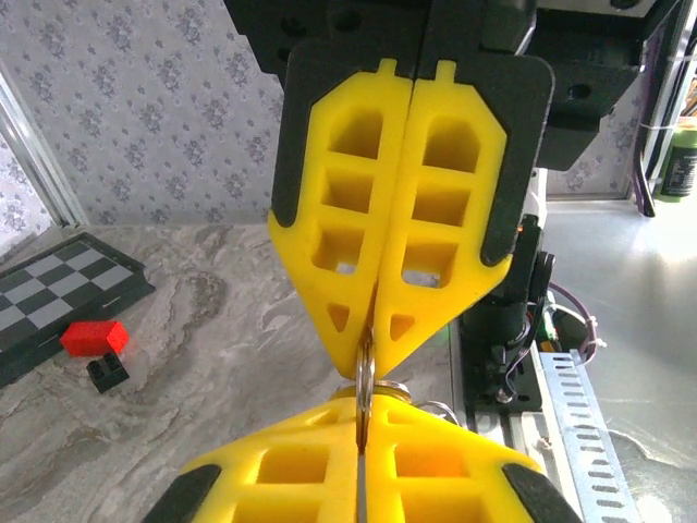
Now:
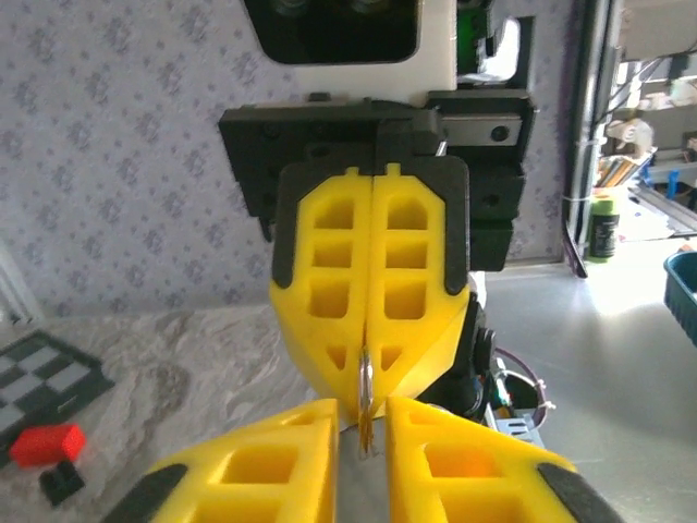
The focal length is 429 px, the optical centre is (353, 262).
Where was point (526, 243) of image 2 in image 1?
[588, 176]
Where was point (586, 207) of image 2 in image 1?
[667, 137]
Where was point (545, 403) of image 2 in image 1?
[595, 340]
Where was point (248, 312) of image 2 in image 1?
hidden
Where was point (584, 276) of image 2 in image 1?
[651, 215]
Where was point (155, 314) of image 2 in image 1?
[195, 226]
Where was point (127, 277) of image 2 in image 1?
[169, 188]
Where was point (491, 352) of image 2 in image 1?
[548, 280]
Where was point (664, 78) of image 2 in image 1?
out of view
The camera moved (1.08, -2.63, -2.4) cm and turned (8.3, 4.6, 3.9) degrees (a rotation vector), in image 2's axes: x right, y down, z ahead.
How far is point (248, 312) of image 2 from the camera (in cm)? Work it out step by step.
Same point in image 1: hidden, so can't triangulate
Estimated depth ≈ 70.6 cm
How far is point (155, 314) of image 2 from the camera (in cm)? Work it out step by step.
Same point in image 1: (195, 226)
Lens distortion: small
Without the rotation = (195, 226) rotated by (-8.3, -4.6, -3.9) degrees = (155, 300)
Disparity in y = 300 - 314 = -14 px
Pixels from centre = 300 - 262 = 38 px
Depth = (focal length * move down - pixels from centre * move ahead) / disparity = (429 * (-2.63) - 38 * (-2.4)) / (-14) = (-1128.27 - (-91.2)) / (-14) = -1037.07 / (-14) = 74.1 cm
